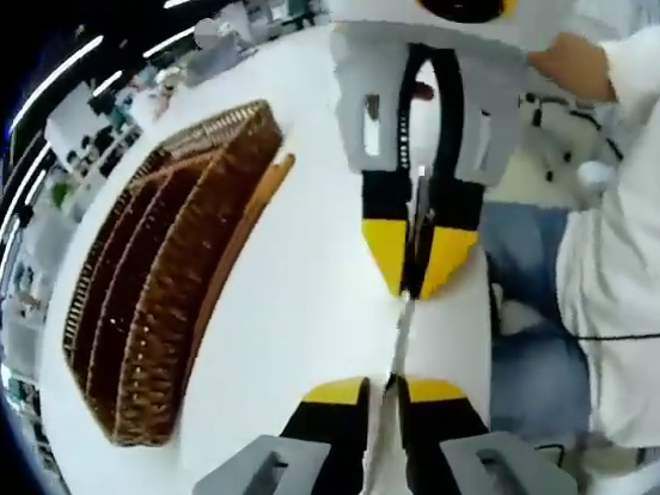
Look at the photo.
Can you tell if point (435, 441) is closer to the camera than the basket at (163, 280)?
yes
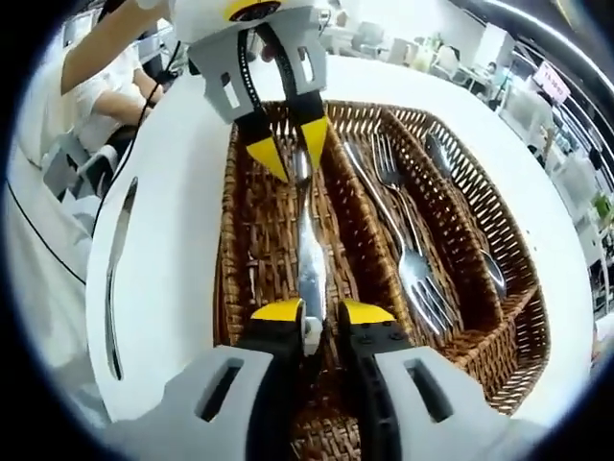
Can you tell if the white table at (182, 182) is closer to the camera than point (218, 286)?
no
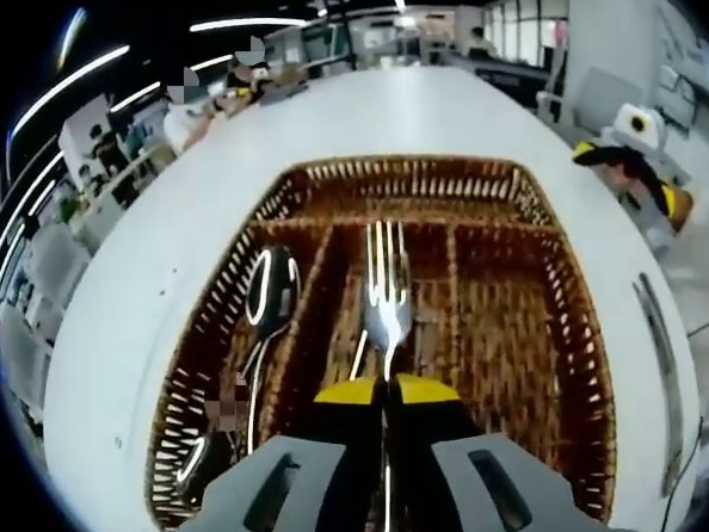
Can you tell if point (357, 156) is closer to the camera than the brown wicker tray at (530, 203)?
no
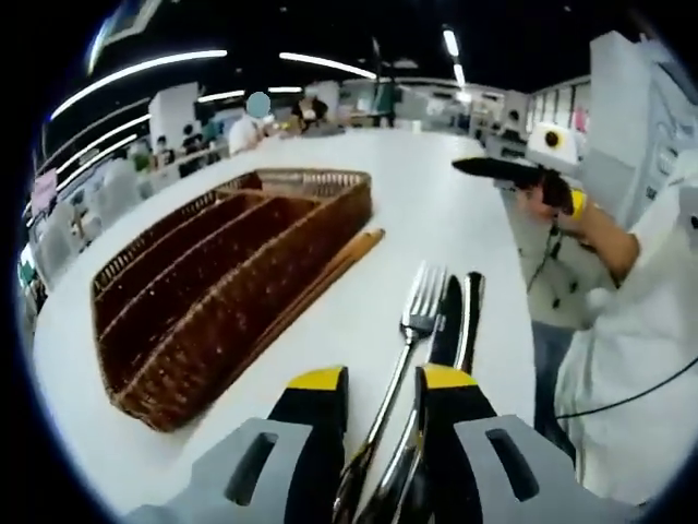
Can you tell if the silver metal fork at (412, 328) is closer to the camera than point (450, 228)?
yes
